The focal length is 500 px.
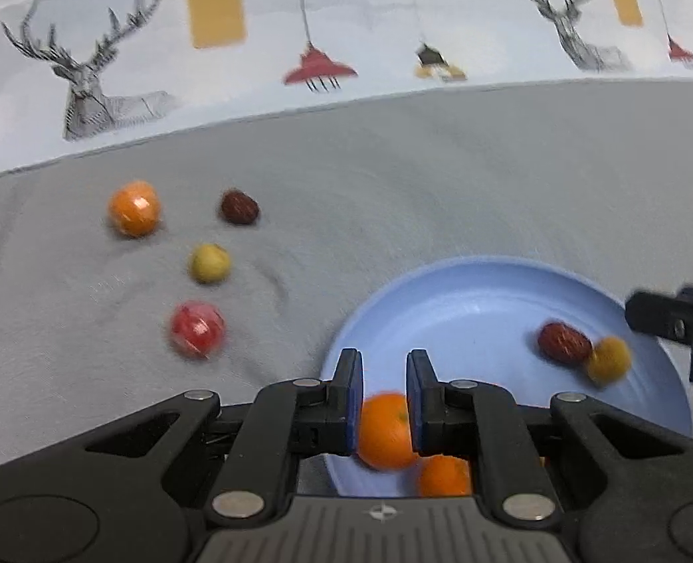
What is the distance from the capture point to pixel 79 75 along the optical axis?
453 mm

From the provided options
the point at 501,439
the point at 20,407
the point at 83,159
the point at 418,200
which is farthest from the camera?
the point at 83,159

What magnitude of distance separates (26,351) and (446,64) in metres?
0.514

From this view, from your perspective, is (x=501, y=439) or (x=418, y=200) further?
(x=418, y=200)

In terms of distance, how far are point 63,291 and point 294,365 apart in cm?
17.2

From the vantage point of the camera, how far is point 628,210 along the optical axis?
37.1 cm

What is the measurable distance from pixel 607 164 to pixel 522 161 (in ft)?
0.301

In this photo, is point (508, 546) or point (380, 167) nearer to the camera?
point (508, 546)

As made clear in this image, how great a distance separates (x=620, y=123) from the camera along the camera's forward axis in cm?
47.5

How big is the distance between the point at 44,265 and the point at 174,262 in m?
0.105

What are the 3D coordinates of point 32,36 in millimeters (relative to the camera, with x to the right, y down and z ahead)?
(-362, -263, 426)

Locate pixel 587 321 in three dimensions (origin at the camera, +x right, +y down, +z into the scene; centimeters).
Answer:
(14.9, 2.7, 28.3)

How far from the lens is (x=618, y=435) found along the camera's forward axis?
80 mm

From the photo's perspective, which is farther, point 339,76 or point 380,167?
point 339,76

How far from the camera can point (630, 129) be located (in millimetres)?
467

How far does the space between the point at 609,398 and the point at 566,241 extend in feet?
0.441

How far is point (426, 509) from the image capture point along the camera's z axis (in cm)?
6.2

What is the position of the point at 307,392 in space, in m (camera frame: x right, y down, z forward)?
(-0.009, 0.025, 0.109)

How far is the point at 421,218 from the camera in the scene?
0.361 metres

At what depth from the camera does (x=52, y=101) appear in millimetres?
444

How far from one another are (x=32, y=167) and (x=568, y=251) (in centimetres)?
47.9

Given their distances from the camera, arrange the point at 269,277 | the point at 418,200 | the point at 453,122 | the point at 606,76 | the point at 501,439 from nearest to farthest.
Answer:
the point at 501,439
the point at 269,277
the point at 418,200
the point at 453,122
the point at 606,76

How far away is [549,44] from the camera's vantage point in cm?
57.4
